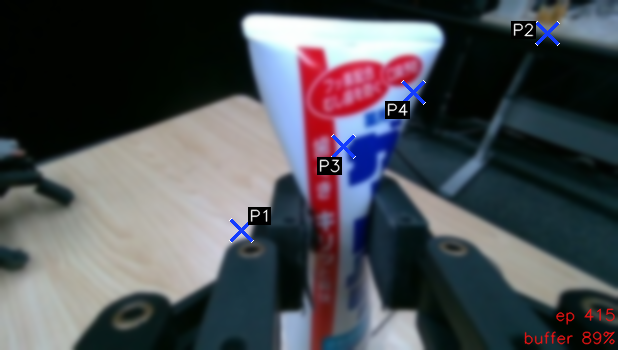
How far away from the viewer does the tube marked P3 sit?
78 millimetres
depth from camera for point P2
935 millimetres
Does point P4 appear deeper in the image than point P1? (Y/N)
N
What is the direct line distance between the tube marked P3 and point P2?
1187 millimetres
